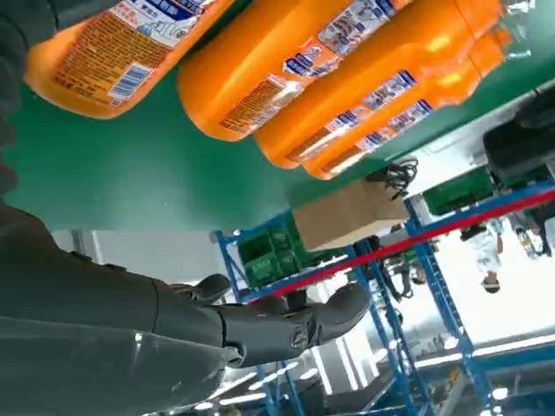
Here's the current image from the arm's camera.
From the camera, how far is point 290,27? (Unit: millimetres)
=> 261
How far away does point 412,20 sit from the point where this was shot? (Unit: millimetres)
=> 337
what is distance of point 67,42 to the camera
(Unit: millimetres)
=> 205
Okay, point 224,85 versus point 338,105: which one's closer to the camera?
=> point 224,85
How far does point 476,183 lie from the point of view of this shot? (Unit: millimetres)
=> 2276
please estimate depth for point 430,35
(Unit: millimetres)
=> 336
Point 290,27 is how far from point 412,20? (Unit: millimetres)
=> 142
